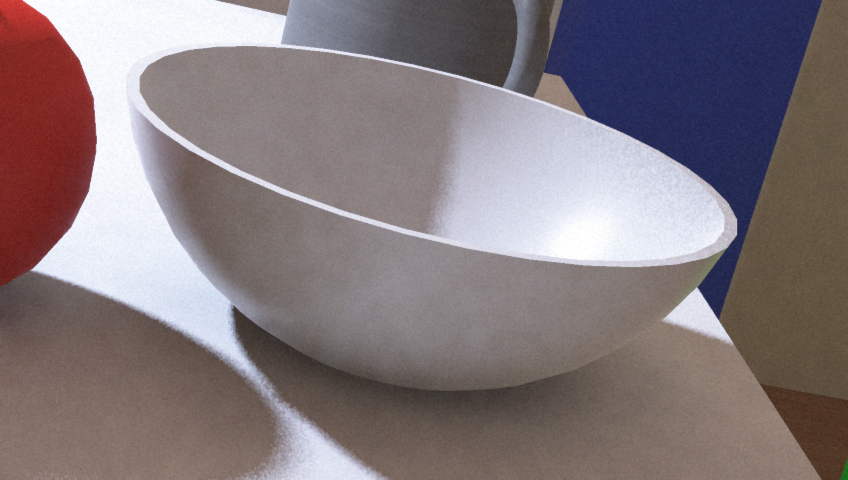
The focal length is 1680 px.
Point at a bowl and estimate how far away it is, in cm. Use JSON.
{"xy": [421, 182], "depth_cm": 44.7}
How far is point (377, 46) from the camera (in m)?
0.54
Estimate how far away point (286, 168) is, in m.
0.43
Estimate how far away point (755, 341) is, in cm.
306.3
